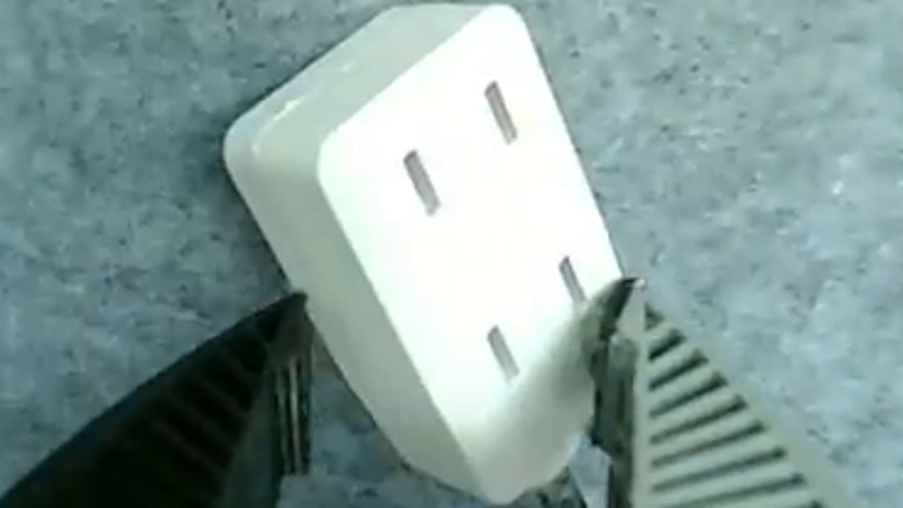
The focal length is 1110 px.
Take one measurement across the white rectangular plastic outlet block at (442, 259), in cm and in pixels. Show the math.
Real size ≈ 3.6 cm
Endpoints: (320, 328), (585, 179)
Apparent size = √((585 - 320)² + (328 - 179)²) = 304 px
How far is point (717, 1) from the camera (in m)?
0.135
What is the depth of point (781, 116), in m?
0.140
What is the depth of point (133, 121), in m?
0.139
